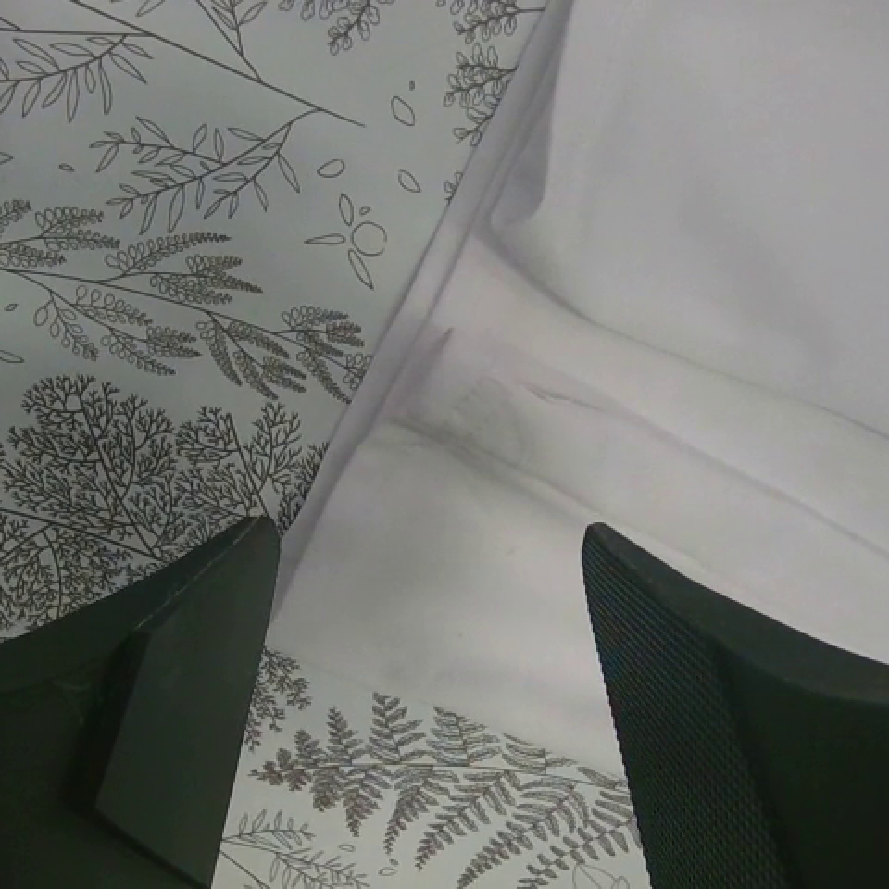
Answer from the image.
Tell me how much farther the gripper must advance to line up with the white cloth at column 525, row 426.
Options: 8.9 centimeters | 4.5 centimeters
4.5 centimeters
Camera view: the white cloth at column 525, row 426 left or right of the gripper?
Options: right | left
right
